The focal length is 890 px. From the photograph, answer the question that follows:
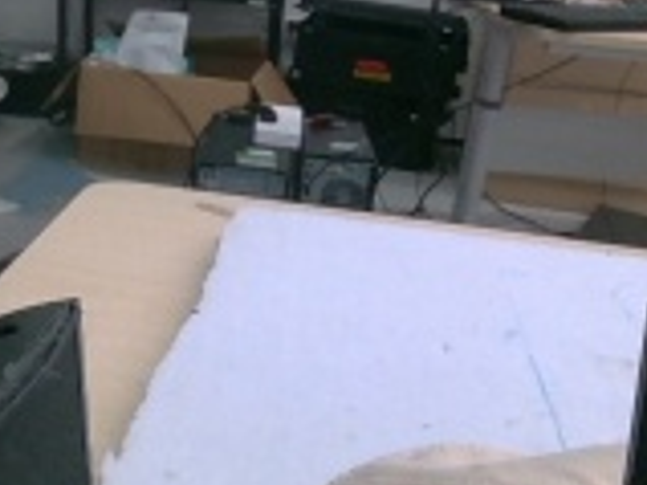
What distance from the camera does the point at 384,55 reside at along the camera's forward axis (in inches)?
111.26

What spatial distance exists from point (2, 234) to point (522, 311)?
1.848 metres

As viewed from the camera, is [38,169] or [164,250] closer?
[164,250]

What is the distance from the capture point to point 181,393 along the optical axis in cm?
28.3

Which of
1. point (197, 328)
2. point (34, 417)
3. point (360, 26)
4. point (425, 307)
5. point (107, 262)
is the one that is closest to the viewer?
point (34, 417)

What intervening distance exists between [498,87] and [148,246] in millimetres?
1513

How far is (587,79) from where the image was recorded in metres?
2.628

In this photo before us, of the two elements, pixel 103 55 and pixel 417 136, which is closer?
pixel 103 55

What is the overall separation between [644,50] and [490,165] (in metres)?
0.577

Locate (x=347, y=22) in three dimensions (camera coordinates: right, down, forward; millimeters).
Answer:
(70, -674, 2812)

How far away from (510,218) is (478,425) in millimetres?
2375

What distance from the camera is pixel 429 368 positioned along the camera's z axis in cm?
32.1

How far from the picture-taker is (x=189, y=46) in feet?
9.000

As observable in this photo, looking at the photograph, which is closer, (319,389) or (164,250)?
(319,389)

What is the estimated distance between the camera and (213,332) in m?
0.326

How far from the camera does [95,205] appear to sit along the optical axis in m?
0.495

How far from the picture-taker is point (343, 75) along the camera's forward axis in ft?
9.383

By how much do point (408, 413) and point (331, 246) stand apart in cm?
14.8

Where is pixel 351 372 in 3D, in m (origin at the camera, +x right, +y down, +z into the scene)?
(0.010, 0.046, 0.311)

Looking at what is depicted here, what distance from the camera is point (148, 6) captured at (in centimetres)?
297.1

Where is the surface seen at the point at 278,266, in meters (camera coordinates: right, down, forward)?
(-0.020, 0.011, 0.393)

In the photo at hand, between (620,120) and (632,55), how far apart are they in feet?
1.973

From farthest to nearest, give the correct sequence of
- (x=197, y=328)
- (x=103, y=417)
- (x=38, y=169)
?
1. (x=38, y=169)
2. (x=197, y=328)
3. (x=103, y=417)
